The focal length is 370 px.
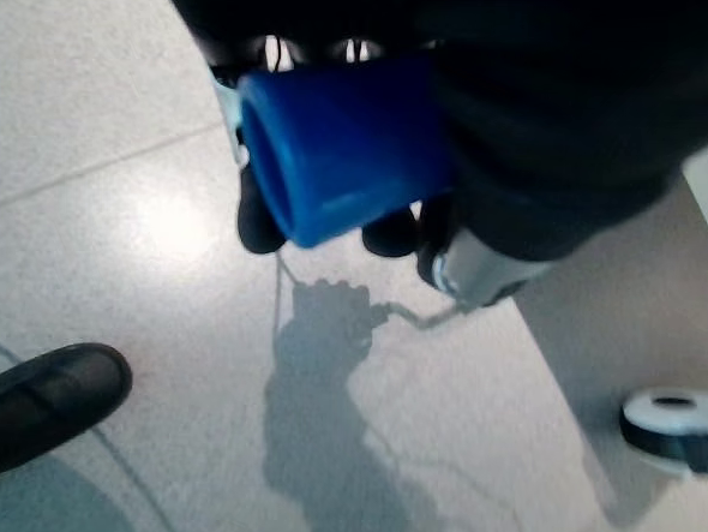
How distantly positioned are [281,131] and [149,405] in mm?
353

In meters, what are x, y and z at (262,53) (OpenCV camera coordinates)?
(-0.025, -0.058, 0.108)

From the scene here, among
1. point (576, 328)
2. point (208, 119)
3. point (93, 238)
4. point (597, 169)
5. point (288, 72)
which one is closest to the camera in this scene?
point (597, 169)

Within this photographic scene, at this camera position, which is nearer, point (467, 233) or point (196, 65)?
point (467, 233)

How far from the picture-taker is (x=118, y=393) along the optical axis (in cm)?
34.2

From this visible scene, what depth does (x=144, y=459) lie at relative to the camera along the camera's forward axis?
1.127ft

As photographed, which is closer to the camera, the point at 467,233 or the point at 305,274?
the point at 467,233

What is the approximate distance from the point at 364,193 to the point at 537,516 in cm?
49.5

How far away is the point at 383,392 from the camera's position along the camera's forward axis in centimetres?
40.3

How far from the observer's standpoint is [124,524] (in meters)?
0.330

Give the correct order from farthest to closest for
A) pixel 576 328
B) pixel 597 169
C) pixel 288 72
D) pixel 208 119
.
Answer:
pixel 576 328 → pixel 208 119 → pixel 288 72 → pixel 597 169

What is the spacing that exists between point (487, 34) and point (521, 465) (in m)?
0.487

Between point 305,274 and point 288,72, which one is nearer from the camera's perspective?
point 288,72

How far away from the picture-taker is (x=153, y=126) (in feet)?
1.317

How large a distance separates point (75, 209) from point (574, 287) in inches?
22.16

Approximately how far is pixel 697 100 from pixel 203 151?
0.418 meters

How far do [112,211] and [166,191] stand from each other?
52 millimetres

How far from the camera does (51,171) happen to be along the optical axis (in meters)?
0.372

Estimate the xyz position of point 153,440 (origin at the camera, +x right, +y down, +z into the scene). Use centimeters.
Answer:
(-18.6, 16.2, 34.8)

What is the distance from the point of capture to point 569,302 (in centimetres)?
47.2

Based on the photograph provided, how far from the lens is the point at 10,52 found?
38.4cm

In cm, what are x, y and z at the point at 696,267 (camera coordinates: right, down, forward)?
(49.7, 0.2, 52.8)

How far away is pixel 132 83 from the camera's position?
15.96 inches
